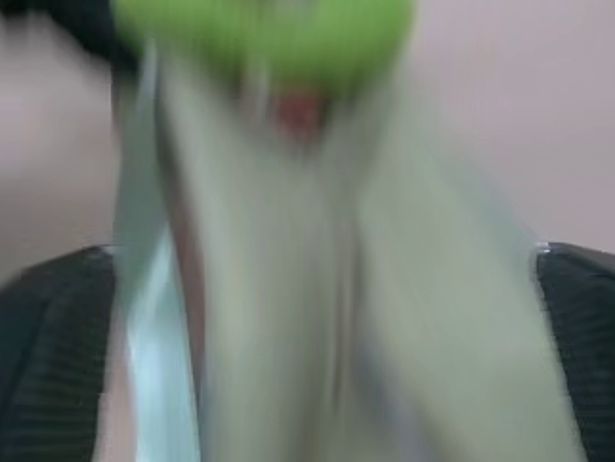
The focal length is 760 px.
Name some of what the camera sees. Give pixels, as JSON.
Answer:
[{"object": "pouch", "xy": [304, 361]}]

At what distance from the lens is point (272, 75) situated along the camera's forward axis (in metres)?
0.186

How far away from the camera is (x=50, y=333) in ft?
0.245

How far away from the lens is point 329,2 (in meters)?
0.191

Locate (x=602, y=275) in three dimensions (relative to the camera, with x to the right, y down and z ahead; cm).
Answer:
(3.4, 0.5, 8.9)

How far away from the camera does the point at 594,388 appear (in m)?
0.090

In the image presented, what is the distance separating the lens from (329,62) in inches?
7.29

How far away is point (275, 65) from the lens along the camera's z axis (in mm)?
184

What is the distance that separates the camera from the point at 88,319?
0.089 meters

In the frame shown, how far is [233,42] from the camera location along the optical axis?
0.602 feet

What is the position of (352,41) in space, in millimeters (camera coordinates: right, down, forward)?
(11, -47, 187)
